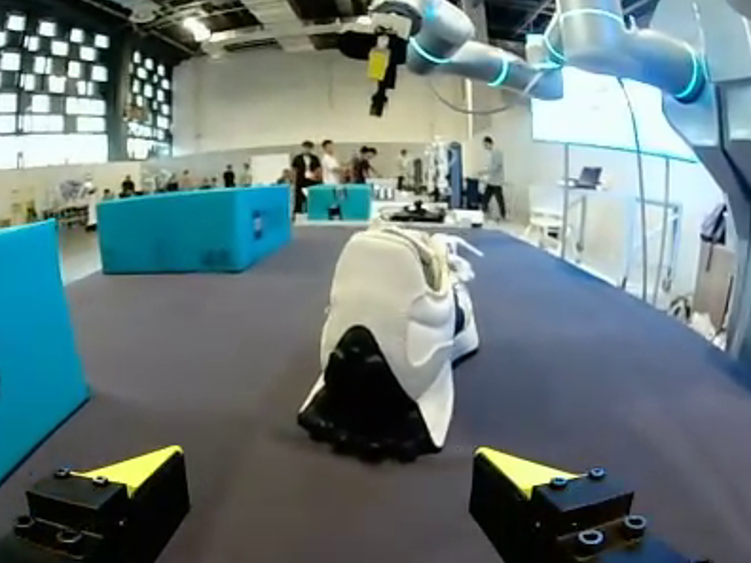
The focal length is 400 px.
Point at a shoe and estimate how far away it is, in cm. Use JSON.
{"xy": [380, 402], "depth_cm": 20.4}
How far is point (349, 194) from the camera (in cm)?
185.1
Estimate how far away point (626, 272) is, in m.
2.73
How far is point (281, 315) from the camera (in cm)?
44.9
